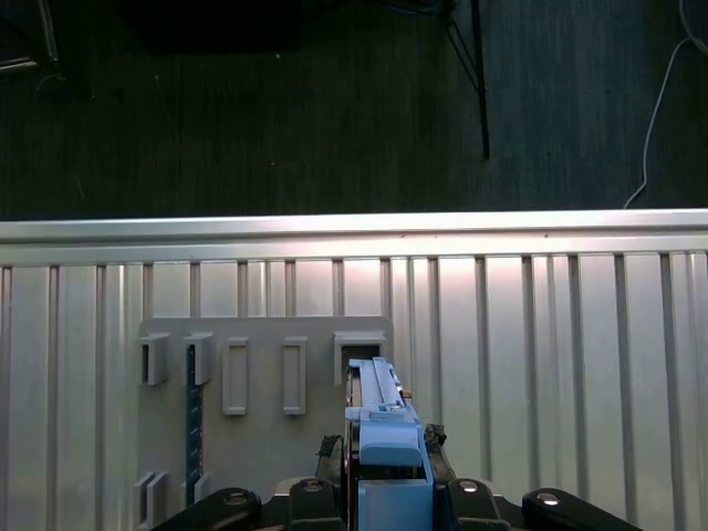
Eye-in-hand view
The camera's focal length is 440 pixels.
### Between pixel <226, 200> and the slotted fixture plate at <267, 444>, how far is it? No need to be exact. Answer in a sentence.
The vector from the slotted fixture plate at <267, 444> to pixel <226, 200> has a length of 0.96 m.

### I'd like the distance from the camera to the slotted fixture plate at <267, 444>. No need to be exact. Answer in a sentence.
In camera coordinates, the slotted fixture plate at <267, 444> has a depth of 0.35 m.

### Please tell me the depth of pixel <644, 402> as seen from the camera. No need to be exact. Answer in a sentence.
The estimated depth of pixel <644, 402> from the camera is 0.36 m.

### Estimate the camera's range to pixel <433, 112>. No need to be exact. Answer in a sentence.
The picture puts pixel <433, 112> at a depth of 1.22 m.

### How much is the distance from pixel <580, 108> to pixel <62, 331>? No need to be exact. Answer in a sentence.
The vector from pixel <580, 108> to pixel <62, 331> has a length of 1.34 m.

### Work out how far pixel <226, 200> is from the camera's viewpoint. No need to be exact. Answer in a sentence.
Measured from the camera, pixel <226, 200> is 1.20 m away.

